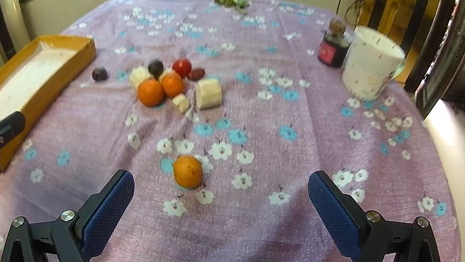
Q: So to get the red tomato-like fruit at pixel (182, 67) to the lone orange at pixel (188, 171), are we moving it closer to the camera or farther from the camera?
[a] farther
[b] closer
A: [b]
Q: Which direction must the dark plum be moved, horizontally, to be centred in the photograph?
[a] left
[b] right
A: [b]
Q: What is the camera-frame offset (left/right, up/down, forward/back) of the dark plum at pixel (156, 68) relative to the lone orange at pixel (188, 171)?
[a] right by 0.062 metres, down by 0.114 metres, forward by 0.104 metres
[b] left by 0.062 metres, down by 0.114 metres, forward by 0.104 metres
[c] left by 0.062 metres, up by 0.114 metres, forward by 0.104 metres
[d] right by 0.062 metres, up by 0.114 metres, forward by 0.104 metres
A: [c]
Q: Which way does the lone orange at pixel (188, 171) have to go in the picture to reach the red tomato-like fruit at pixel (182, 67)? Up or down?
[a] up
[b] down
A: [a]
